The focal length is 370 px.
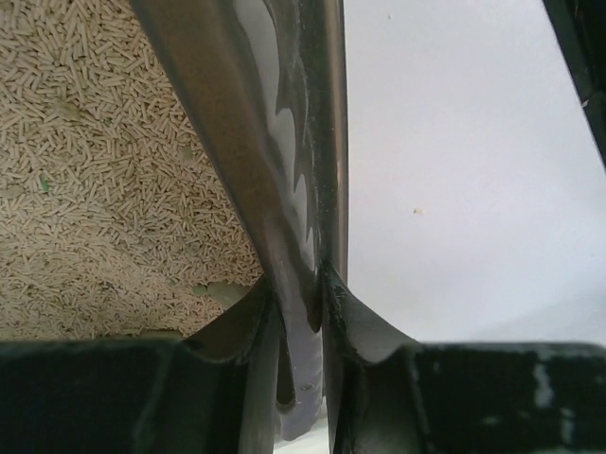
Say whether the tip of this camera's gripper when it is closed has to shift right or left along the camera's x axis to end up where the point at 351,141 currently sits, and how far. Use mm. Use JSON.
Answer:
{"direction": "right", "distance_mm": 25}

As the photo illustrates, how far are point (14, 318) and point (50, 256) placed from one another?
0.188 feet

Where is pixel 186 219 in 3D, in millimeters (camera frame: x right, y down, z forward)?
(-59, -4, 182)

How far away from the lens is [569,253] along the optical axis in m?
0.266

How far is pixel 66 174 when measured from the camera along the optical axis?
15.7 centimetres

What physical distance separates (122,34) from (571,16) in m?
0.179

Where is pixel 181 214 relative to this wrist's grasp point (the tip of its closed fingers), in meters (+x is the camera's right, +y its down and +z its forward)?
(-0.059, -0.025, 0.030)

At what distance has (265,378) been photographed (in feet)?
0.249

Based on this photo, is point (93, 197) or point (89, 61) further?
point (93, 197)

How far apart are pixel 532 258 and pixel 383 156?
156 mm

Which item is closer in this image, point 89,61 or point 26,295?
point 89,61

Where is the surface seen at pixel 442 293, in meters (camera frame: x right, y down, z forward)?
(0.106, 0.051, 0.284)

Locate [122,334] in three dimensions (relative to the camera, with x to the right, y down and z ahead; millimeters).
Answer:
(-115, 67, 230)

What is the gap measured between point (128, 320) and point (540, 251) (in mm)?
279

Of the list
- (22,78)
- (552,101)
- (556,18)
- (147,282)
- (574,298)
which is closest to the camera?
(22,78)

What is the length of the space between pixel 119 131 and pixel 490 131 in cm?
17.5

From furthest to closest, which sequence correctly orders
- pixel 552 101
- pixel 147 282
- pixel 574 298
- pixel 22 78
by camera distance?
pixel 574 298
pixel 147 282
pixel 552 101
pixel 22 78

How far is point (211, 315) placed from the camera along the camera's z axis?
22.9 cm

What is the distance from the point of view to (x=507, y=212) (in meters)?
0.228

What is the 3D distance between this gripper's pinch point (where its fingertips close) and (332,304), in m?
0.050

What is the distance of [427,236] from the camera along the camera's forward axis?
237mm

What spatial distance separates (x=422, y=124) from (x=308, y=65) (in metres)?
0.079

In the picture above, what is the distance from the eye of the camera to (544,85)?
0.562 ft

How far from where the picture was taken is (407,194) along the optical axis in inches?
8.25

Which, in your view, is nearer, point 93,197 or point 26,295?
point 93,197

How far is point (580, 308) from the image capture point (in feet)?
1.063

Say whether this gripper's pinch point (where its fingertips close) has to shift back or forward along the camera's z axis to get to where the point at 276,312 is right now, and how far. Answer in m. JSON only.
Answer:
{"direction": "back", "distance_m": 0.055}
